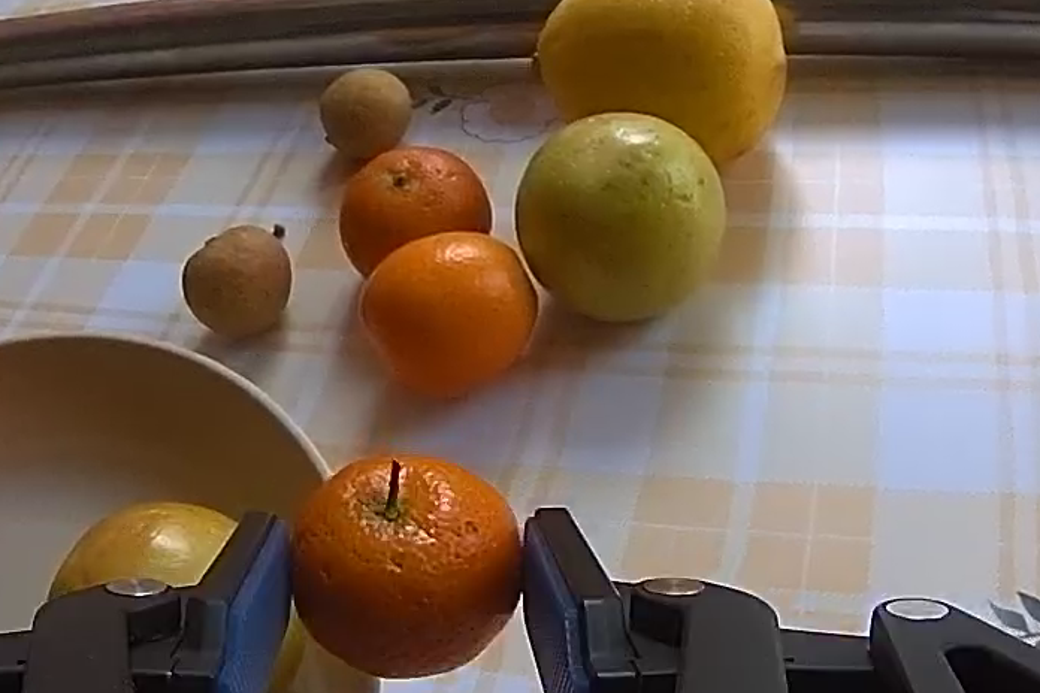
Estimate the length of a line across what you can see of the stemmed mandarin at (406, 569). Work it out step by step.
Physical span ≈ 2.8 cm
Opposite edges: (406, 457), (406, 678)
Span in pixels = 678 - 457 = 221 px
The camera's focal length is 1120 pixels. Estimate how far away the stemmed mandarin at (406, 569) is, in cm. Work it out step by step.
Depth = focal length · physical span / span in pixels = 1120 · 2.8 / 221 = 14.2 cm
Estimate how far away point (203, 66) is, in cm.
37.6
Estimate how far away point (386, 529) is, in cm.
13.2
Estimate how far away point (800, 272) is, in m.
0.256
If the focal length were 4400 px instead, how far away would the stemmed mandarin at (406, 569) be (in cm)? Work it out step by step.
Depth = focal length · physical span / span in pixels = 4400 · 2.8 / 221 = 55.7 cm
